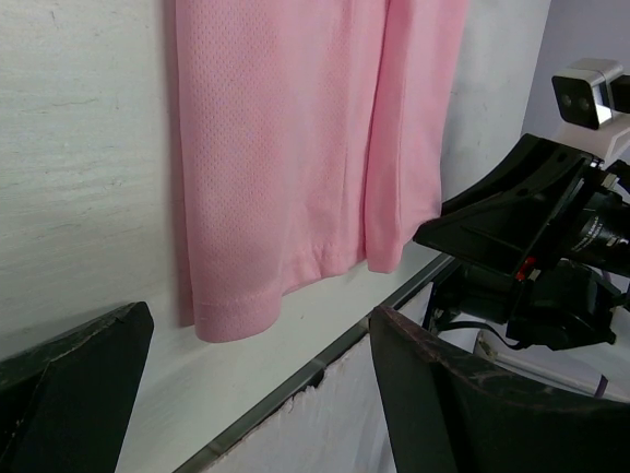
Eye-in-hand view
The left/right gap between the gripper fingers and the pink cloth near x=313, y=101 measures 2.3 centimeters right.
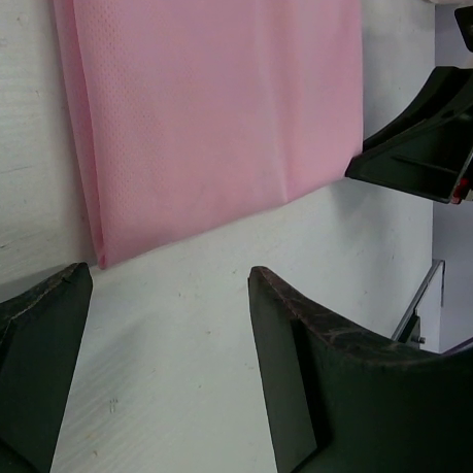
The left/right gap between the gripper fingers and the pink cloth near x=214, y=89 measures 2.0 centimeters right.
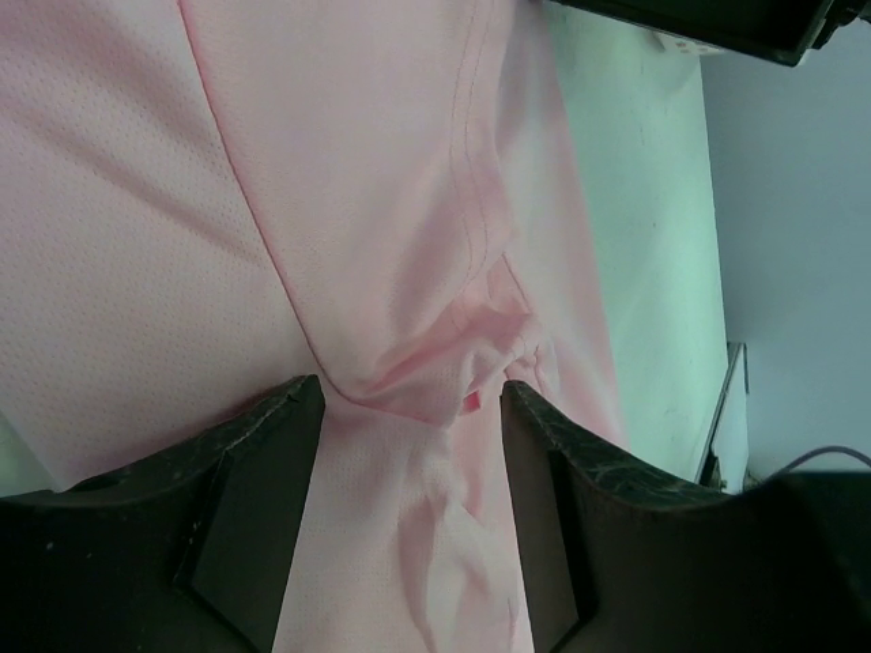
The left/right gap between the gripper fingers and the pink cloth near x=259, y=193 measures 3.5 centimeters left.
